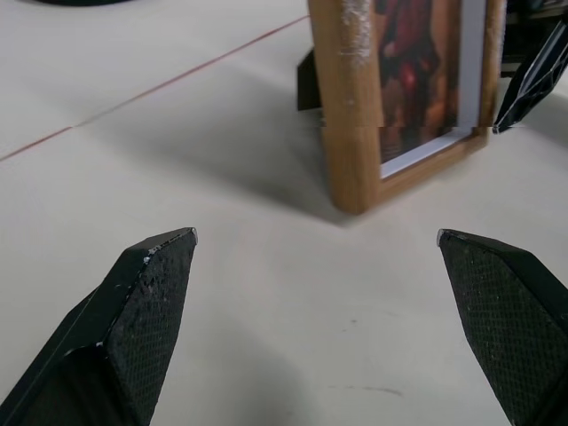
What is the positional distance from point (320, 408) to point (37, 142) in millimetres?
232

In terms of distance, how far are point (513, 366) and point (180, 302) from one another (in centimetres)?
7.5

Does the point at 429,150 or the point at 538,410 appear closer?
the point at 538,410

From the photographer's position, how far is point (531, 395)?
0.06 metres

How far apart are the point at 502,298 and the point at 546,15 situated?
207 mm

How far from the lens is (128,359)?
62mm

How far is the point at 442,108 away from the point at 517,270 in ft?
0.52

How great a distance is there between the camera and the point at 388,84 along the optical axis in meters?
0.18

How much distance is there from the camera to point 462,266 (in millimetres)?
89

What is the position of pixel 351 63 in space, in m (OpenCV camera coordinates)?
(0.028, -0.064, 0.147)

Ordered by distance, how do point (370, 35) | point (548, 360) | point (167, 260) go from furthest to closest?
point (370, 35)
point (167, 260)
point (548, 360)

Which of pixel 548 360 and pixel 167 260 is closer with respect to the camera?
pixel 548 360

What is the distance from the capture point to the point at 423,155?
194 mm

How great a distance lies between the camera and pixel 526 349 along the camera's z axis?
0.215 feet

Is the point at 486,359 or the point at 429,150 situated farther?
the point at 429,150

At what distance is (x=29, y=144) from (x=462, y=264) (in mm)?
257

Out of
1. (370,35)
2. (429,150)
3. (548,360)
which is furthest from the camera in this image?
(429,150)

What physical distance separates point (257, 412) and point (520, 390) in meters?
0.09

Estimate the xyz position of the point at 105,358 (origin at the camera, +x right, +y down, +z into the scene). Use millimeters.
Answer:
(-29, 23, 56)

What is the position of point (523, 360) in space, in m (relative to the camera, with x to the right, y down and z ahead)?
(0.046, 0.028, 0.067)

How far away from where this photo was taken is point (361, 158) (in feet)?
0.55

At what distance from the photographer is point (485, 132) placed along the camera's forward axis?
212 millimetres

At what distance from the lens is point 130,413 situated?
2.45 inches
